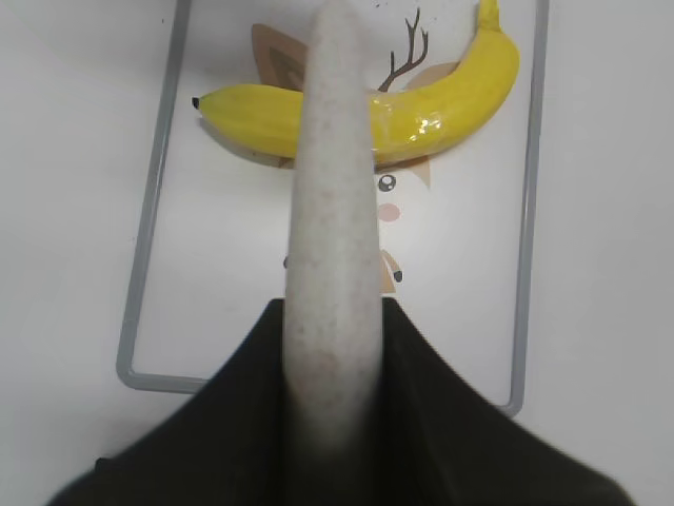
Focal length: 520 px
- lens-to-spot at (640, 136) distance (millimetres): 324
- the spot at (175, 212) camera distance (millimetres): 285
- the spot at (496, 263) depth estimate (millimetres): 299
